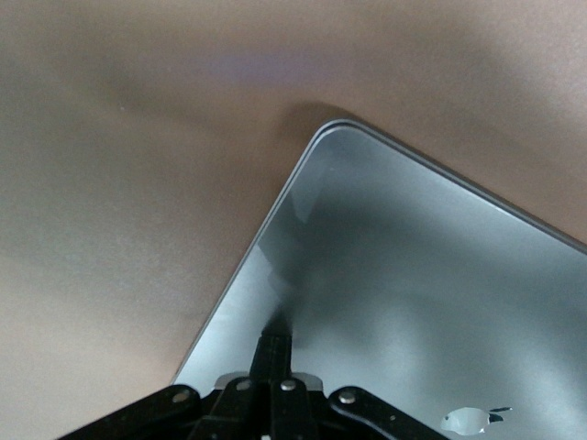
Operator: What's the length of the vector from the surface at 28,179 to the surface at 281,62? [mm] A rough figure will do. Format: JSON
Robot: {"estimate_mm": 103}
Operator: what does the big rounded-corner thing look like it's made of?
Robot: It looks like smooth grey metal, probably aluminium.
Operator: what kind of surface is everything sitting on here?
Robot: It's a plain, smooth-looking tan or beige surface with soft shadows and reflections on it.
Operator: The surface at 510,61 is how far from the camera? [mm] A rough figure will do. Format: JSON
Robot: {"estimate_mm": 99}
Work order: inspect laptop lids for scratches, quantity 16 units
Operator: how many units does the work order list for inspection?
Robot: The work order lists 16 units.
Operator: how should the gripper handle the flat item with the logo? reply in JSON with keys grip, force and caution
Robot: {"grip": "pinch a thin edge, don't press down on the broad face", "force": "light", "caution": "smooth finish can slip or scratch, so keep it level and don't drag it"}
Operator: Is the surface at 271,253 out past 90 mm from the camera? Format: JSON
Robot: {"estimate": true}
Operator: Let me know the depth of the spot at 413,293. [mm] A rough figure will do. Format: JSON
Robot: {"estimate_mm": 149}
